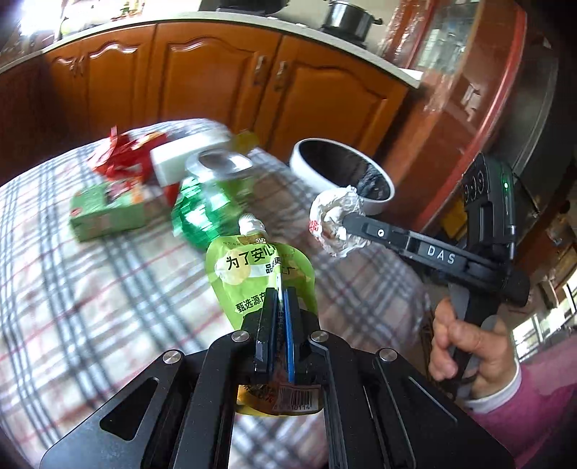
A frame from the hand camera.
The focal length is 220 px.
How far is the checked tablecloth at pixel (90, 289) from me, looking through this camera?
14 centimeters
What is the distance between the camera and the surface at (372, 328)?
20 centimeters
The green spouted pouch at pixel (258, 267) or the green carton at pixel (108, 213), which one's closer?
The green spouted pouch
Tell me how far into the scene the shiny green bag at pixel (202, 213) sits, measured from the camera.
18 centimeters
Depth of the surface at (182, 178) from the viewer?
21 centimeters
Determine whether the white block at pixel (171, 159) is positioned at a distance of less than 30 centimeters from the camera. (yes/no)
Yes
